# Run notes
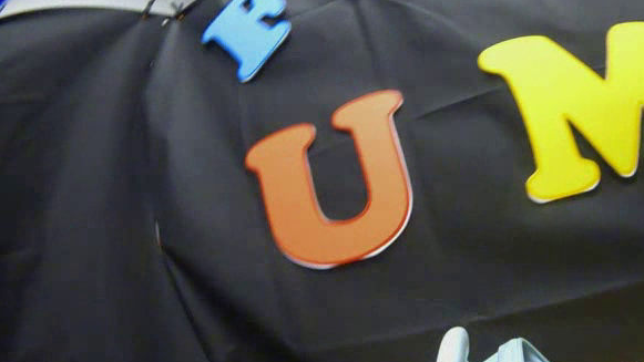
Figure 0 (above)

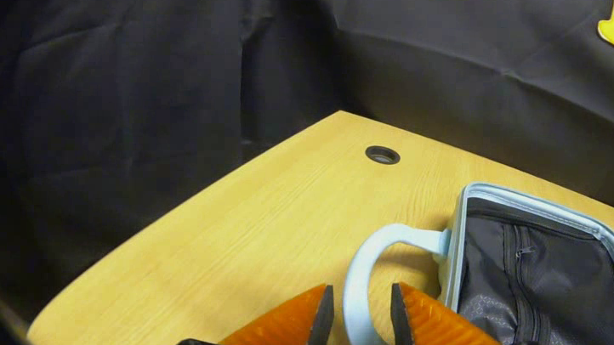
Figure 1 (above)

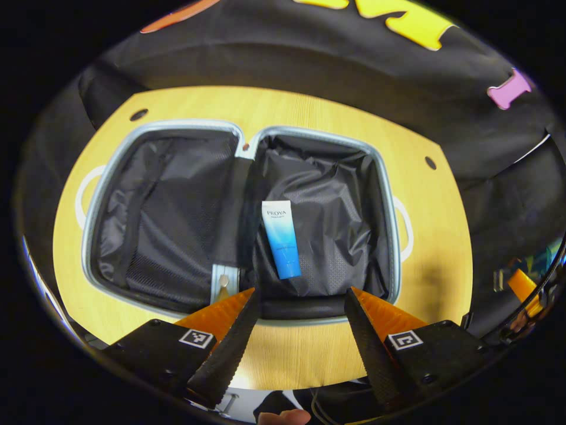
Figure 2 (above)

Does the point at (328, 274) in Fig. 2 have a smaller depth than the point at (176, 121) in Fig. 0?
yes
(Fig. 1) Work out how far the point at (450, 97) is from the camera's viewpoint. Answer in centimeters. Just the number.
39.9
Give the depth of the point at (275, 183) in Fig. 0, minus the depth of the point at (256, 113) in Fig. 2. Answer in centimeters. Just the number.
24.8
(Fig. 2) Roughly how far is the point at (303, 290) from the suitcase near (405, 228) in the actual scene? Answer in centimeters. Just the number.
25.6
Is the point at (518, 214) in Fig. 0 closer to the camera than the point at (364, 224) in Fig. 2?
no
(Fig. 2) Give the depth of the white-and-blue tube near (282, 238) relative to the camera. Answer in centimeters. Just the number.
24.8
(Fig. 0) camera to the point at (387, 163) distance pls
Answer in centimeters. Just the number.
52.6
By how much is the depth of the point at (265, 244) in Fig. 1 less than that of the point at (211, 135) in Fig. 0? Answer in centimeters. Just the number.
49.2
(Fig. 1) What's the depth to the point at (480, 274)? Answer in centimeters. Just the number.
15.8
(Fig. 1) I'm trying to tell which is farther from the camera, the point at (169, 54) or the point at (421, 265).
point at (169, 54)
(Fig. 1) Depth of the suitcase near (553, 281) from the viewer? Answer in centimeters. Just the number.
14.2
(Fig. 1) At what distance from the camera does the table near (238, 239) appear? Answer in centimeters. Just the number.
21.6
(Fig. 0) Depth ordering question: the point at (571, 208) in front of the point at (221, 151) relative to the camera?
yes
